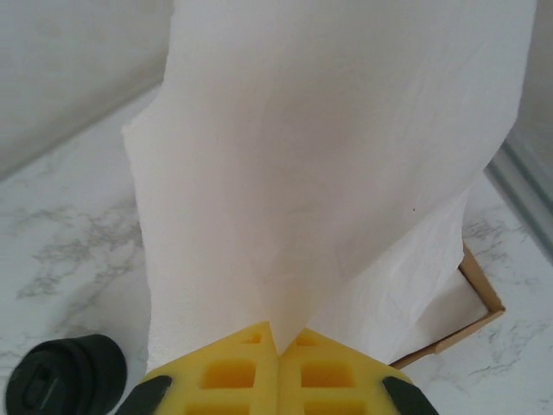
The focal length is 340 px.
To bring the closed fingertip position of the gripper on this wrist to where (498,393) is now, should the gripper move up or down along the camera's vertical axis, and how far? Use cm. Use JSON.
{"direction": "down", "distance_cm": 12.6}

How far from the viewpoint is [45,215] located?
0.449m

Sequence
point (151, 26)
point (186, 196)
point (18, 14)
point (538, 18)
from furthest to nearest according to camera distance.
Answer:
point (151, 26) → point (18, 14) → point (538, 18) → point (186, 196)

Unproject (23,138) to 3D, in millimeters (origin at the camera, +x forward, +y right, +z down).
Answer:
(464, -348, -99)

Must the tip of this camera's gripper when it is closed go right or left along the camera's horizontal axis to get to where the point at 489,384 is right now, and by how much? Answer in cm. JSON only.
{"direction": "right", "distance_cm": 19.0}

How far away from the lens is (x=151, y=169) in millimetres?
121

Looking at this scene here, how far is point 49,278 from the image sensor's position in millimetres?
427

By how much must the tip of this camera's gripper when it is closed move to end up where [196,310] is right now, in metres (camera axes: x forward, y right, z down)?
(0.025, -0.028, -0.001)

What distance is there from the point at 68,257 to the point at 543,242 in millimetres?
532

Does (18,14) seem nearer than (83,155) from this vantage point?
Yes

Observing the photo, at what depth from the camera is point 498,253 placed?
321mm

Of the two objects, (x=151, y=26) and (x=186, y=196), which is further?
(x=151, y=26)

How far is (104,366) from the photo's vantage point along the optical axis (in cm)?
34.8

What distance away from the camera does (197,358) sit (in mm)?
71

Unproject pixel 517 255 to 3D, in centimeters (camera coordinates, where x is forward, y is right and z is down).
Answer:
(31.7, 22.7, 4.3)

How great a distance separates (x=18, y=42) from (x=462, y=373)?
0.544 m

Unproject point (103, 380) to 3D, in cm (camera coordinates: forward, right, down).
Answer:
(34.0, -17.5, 17.2)

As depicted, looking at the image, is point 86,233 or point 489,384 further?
point 86,233

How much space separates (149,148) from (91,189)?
376 millimetres

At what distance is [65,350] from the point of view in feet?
1.079

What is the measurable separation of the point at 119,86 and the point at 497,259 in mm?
492

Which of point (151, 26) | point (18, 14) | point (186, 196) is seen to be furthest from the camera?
point (151, 26)

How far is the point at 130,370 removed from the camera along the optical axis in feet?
1.240

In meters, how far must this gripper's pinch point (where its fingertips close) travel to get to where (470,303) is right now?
0.272

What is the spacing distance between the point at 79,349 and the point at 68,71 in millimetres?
317

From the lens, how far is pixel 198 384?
64mm

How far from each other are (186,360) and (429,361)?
0.313 m
